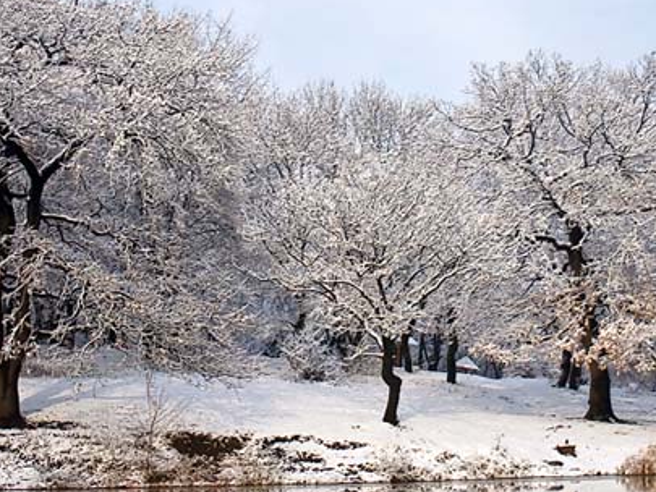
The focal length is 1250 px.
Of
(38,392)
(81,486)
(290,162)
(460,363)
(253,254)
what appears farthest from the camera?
(460,363)

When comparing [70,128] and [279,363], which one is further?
[279,363]

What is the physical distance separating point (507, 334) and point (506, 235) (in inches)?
135

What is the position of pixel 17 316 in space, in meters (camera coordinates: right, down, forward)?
(-8.40, 1.88, 34.27)

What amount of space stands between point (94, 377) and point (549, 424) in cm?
1529

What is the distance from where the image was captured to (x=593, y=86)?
46.6 meters

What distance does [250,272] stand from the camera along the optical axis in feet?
152

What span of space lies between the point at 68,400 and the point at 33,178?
295 inches

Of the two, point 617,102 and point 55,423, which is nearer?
point 55,423

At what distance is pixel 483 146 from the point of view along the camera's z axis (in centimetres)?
4579

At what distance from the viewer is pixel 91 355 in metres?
37.8

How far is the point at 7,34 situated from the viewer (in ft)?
109

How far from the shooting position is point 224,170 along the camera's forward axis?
1374 inches

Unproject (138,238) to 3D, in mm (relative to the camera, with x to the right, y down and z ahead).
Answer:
(-5467, -228, 36322)

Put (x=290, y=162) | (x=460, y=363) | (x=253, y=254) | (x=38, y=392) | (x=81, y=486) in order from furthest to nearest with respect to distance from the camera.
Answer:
(x=460, y=363) > (x=290, y=162) > (x=253, y=254) > (x=38, y=392) > (x=81, y=486)

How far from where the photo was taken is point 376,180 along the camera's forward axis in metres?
43.1

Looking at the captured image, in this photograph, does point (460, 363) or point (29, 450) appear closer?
point (29, 450)

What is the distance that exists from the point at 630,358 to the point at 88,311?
17863 mm

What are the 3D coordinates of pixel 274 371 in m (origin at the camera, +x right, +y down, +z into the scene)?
(-2.10, 4.93, 49.85)

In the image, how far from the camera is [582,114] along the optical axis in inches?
1791

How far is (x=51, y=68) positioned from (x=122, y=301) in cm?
656

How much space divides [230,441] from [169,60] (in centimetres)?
1080

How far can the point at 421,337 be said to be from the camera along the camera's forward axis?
6511cm
